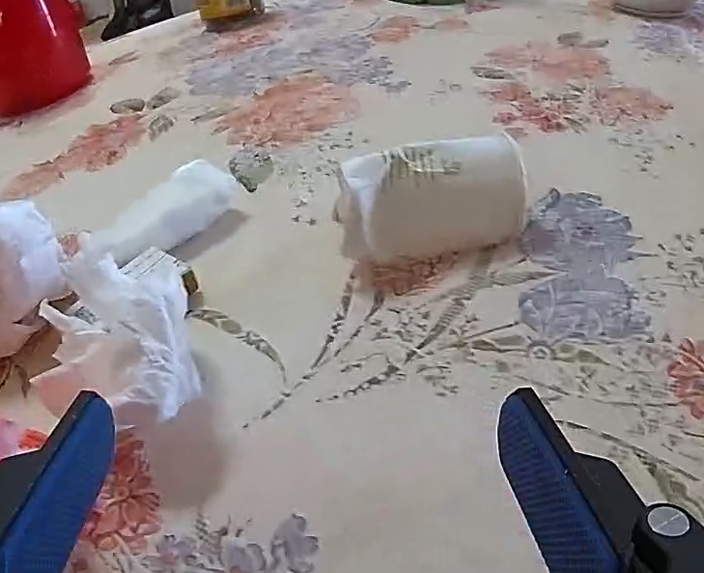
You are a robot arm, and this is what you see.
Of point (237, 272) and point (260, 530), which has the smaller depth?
point (260, 530)
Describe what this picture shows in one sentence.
A gripper with two blue jaws reaches toward a table with a floral cover, where a white cup-like object lies on its side near some crumpled white paper or tissue.
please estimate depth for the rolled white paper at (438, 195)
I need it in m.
0.257 metres
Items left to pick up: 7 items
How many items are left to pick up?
There are 7 items left to pick up.
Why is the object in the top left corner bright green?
It isn't green; the object in the top left corner is red.
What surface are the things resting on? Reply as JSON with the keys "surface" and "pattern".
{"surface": "table with a cream cover", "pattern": "floral"}
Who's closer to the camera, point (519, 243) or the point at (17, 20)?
point (519, 243)
